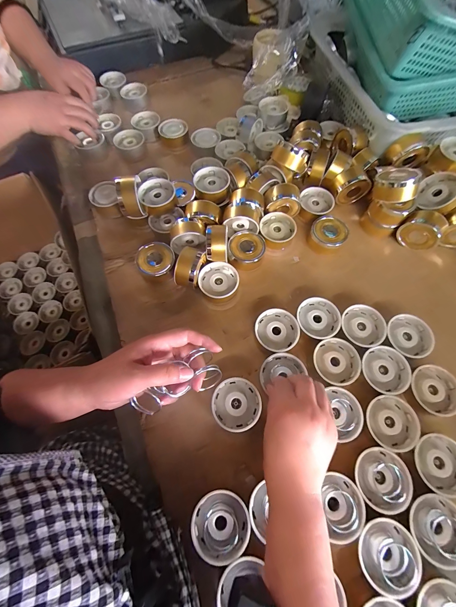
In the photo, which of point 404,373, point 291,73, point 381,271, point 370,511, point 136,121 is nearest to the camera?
point 370,511

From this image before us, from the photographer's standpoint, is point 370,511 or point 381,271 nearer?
point 370,511

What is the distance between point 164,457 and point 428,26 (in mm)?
719

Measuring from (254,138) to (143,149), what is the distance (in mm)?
264

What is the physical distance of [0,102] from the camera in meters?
0.518

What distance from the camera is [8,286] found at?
78.0 centimetres

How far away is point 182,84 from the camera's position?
76.8cm

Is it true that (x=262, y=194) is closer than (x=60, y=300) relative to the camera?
Yes

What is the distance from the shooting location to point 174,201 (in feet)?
1.516

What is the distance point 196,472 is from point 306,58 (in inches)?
40.73

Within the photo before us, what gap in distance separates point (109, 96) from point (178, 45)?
0.832ft

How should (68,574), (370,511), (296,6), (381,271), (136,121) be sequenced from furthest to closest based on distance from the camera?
(296,6), (136,121), (381,271), (370,511), (68,574)

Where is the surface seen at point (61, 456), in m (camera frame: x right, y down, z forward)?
(-0.150, 0.137, 0.230)

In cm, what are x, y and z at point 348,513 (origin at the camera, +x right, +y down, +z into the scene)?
(14.2, 24.9, 30.5)

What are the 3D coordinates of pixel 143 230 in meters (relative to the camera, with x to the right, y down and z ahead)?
(-0.172, -0.150, 0.509)

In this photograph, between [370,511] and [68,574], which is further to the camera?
[370,511]

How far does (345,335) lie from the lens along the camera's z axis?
38.0 cm

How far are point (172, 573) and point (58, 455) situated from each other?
175 mm

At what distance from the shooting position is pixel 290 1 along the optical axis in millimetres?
696

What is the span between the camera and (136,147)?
0.587m

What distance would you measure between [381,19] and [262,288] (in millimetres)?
502

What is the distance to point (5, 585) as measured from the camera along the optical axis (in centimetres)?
14.6

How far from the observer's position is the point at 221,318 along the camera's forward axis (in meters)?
0.423
